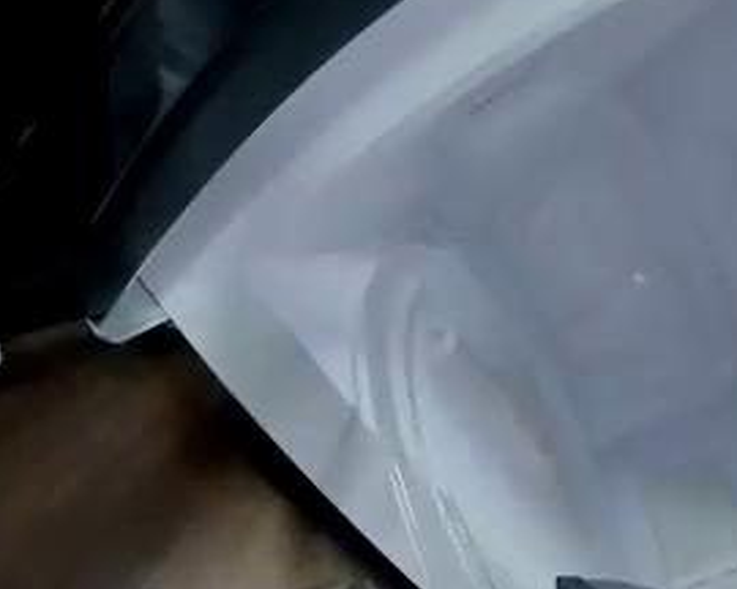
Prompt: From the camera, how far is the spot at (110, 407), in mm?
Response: around 108 mm

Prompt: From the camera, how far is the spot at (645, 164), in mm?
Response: around 272 mm

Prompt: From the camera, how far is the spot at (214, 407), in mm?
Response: around 134 mm

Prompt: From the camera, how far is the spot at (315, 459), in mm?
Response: around 115 mm

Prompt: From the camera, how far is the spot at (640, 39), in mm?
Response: around 174 mm

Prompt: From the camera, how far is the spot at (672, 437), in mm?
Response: around 276 mm

